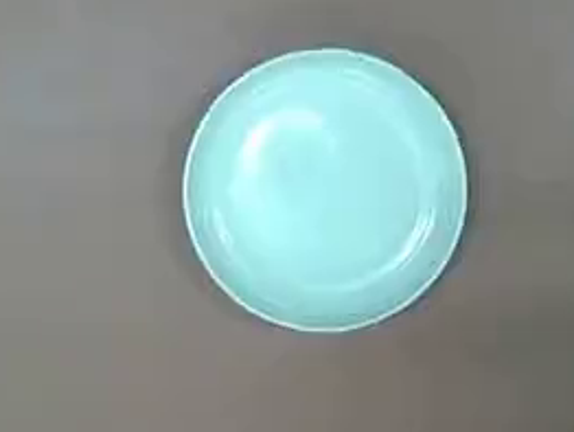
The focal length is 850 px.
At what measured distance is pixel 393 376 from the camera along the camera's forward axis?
636 millimetres

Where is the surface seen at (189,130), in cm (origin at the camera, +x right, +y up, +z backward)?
(-7.2, 6.2, -62.4)

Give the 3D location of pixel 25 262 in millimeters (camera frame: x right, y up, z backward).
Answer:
(-198, -35, -636)

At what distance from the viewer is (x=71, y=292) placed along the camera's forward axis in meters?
0.637

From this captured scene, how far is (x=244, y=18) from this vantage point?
61.6cm

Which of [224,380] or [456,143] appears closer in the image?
[456,143]

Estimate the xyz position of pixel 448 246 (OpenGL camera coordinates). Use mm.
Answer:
(113, -22, -606)

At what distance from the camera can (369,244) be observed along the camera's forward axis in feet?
2.029

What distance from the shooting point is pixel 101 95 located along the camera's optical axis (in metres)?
0.623

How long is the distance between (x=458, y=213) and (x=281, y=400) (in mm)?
192

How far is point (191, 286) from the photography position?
63.4cm

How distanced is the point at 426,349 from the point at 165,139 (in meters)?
0.248

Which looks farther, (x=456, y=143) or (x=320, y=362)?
(x=320, y=362)

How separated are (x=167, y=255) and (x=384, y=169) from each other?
0.171 meters

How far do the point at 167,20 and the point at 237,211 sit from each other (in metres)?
0.146

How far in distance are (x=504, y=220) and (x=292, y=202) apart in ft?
0.508

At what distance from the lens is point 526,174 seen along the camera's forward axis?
0.621m

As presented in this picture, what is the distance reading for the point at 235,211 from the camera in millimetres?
618

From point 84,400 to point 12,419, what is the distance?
0.198 feet

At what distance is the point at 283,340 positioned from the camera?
25.02 inches
